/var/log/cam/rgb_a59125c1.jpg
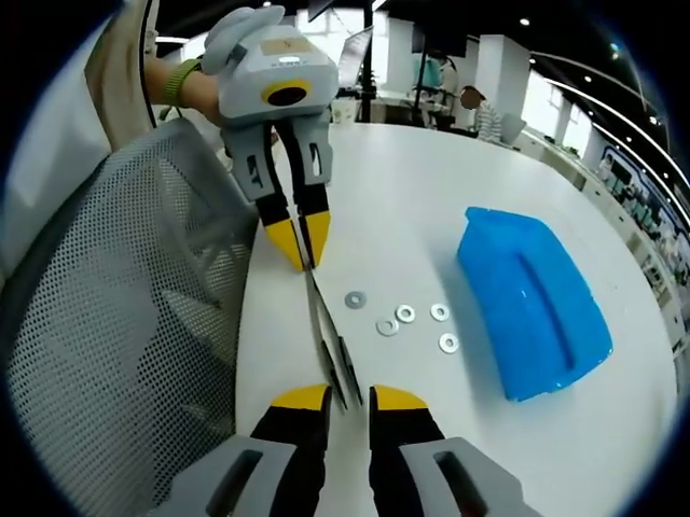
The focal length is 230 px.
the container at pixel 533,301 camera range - 177 millimeters
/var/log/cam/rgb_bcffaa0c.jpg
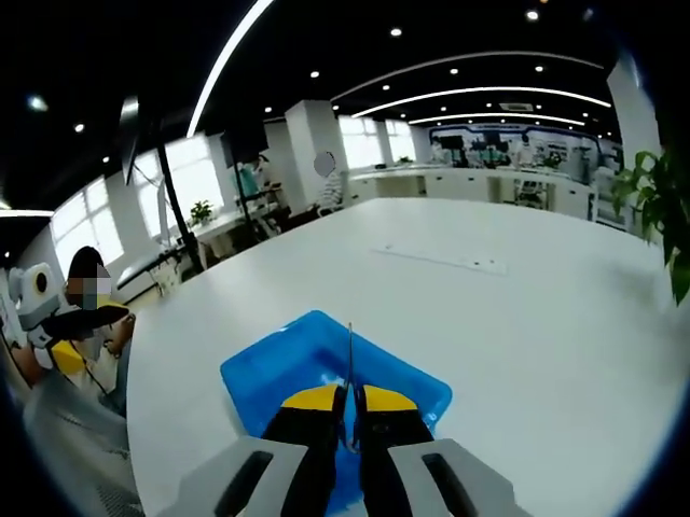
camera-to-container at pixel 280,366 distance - 222 millimeters
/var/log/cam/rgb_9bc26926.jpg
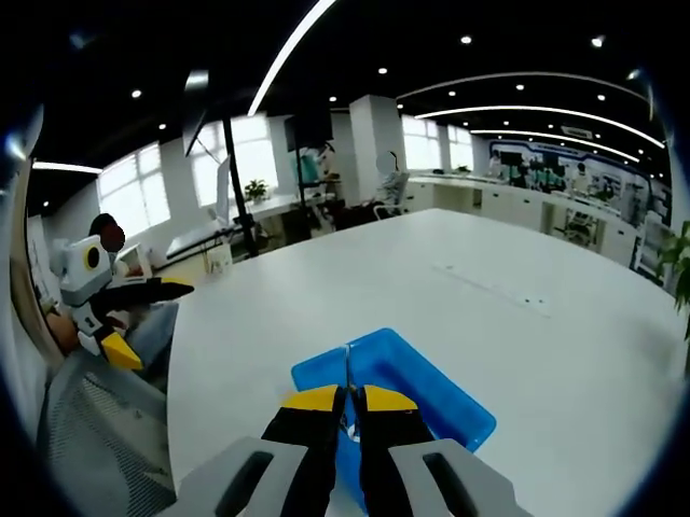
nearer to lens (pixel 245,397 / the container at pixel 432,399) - The container at pixel 432,399
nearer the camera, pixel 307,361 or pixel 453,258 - Pixel 307,361
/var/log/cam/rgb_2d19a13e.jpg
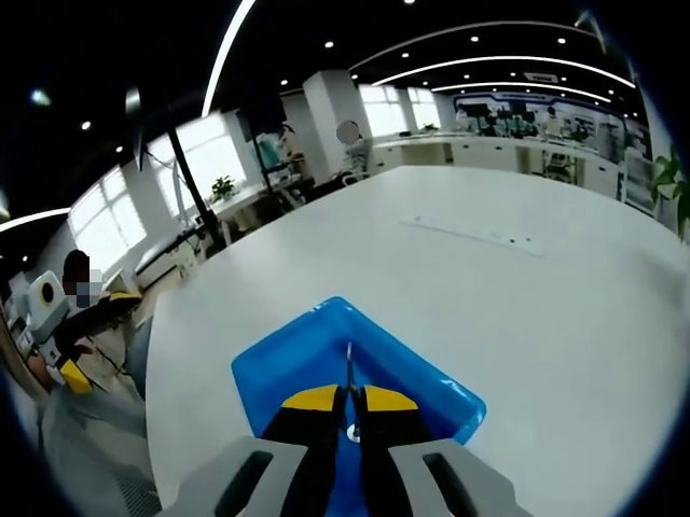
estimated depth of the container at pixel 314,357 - 220 millimeters
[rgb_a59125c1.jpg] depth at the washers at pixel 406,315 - 173 millimeters
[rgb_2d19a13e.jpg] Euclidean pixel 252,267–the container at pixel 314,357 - 318 millimeters
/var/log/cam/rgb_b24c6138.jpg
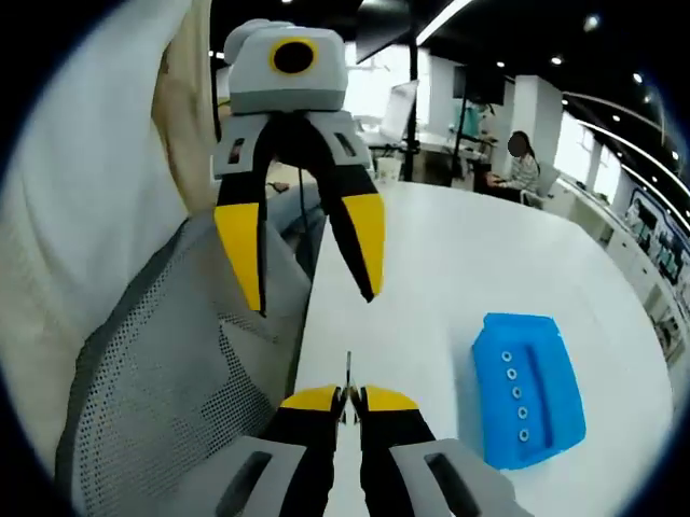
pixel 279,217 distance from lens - 822 millimeters
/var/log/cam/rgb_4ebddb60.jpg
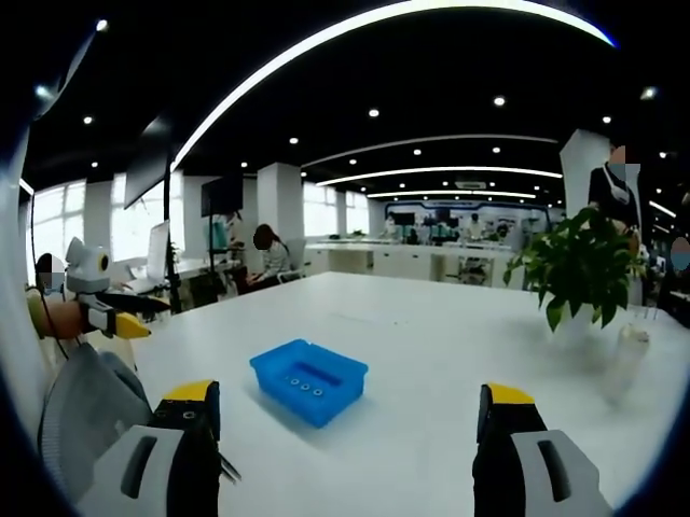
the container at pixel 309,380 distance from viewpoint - 376 millimeters
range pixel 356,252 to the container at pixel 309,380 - 3644 millimeters
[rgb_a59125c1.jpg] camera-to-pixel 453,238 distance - 236 millimeters
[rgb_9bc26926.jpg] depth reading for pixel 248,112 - 3103 millimeters
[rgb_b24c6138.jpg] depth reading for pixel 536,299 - 303 millimeters
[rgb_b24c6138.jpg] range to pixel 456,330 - 264 millimeters
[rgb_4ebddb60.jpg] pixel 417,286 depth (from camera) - 1021 millimeters
